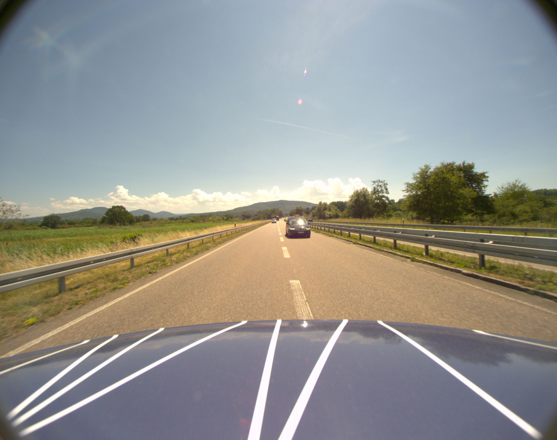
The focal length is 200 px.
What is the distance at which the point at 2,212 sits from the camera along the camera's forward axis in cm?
1289

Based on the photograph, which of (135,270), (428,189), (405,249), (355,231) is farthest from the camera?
(428,189)

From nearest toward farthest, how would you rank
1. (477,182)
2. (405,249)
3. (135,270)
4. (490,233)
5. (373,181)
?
(135,270) → (405,249) → (490,233) → (477,182) → (373,181)

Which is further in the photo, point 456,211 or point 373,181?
point 373,181

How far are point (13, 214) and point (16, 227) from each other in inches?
46.1

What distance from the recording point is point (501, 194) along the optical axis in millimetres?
46505

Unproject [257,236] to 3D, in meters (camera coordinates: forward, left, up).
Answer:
(18.45, 2.09, -1.39)

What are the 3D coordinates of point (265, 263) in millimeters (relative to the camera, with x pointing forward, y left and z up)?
(7552, 565, -1573)

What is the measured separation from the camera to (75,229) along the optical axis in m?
50.2

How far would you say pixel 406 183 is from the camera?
113 ft

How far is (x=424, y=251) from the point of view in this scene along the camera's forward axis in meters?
8.54

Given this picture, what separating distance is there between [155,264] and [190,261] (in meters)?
1.32

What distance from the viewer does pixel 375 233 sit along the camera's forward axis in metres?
10.6

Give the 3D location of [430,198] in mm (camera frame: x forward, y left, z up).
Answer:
(30803, -23824, 3667)

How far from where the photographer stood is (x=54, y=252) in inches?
580

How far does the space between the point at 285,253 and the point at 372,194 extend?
62994mm

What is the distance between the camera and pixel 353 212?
208 feet

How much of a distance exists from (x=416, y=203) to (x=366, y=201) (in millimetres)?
31477

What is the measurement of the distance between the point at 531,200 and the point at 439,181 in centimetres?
3518

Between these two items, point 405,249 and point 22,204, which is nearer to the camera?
point 405,249

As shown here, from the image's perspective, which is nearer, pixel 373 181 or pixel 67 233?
pixel 67 233

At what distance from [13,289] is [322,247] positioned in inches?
404

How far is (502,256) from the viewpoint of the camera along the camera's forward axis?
470 cm
